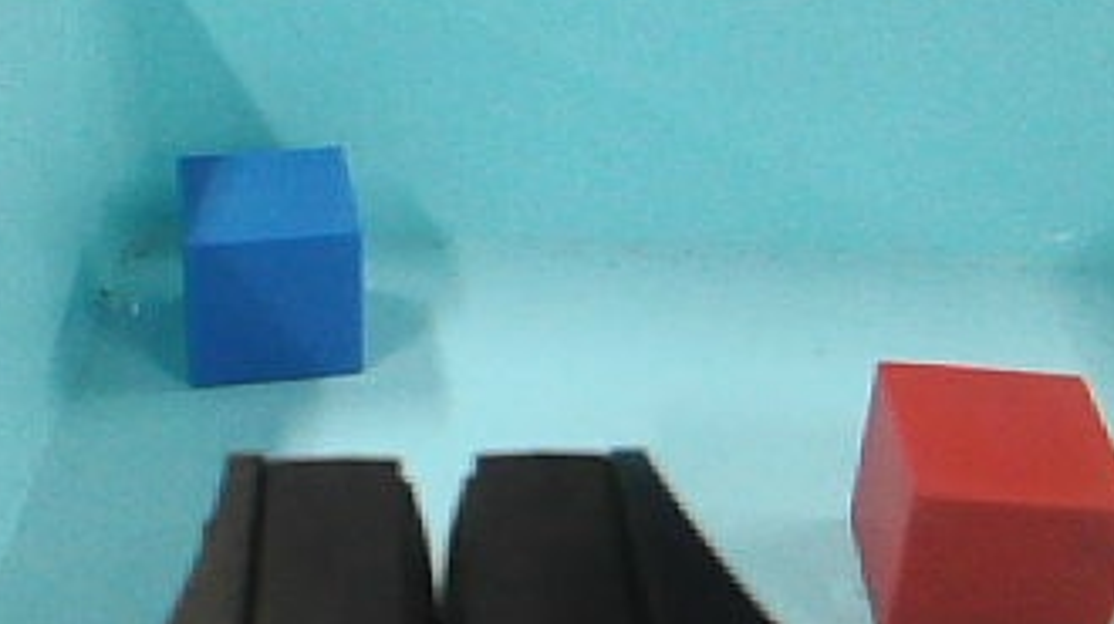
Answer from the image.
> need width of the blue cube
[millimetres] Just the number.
35
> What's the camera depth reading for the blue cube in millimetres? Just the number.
323
